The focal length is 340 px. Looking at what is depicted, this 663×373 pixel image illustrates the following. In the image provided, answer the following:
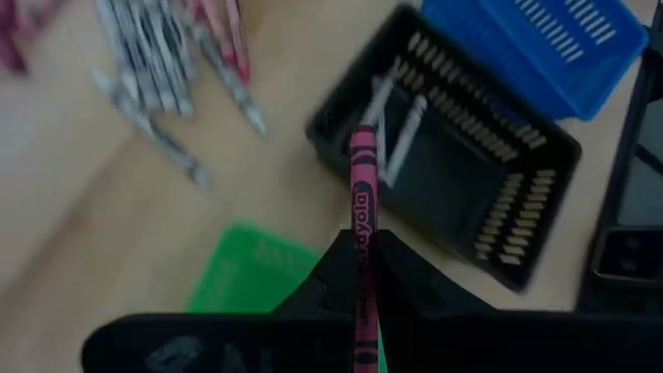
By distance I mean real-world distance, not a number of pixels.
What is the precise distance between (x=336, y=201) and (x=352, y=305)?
6.42 inches

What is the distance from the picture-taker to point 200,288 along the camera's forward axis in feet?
0.463

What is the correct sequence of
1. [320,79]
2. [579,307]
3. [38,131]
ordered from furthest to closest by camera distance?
1. [579,307]
2. [320,79]
3. [38,131]

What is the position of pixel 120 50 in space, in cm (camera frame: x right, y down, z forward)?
(-12.8, -8.3, 19.9)

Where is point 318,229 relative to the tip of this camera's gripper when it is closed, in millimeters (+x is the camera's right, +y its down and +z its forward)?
(-20, 7, 108)

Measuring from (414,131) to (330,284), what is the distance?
199mm

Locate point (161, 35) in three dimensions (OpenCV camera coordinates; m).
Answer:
(-0.107, -0.095, 0.206)

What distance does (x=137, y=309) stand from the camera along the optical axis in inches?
7.17

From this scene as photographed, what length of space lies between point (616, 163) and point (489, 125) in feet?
0.531

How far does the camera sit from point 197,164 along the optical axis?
0.661 feet

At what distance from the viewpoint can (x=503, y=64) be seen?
0.233m

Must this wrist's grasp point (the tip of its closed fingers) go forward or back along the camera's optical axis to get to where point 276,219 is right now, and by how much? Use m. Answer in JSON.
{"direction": "forward", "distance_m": 0.102}

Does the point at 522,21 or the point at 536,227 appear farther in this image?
the point at 522,21

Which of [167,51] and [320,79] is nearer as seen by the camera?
[167,51]

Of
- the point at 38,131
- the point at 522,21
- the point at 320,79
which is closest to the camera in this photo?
the point at 38,131

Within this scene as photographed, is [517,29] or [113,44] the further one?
[517,29]

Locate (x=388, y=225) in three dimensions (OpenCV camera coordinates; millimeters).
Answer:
(38, 25, 231)

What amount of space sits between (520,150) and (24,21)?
0.324m

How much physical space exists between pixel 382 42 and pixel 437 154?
92 millimetres

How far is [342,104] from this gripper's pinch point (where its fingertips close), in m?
0.120

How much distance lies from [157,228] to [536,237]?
0.224 metres

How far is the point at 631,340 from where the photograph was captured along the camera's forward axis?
0.035 metres

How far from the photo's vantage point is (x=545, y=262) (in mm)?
263

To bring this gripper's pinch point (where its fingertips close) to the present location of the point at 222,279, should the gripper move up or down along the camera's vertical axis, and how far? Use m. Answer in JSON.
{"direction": "down", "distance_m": 0.025}

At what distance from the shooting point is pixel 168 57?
8.09 inches

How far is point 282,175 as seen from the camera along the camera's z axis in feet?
0.715

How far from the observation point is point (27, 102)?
18.5cm
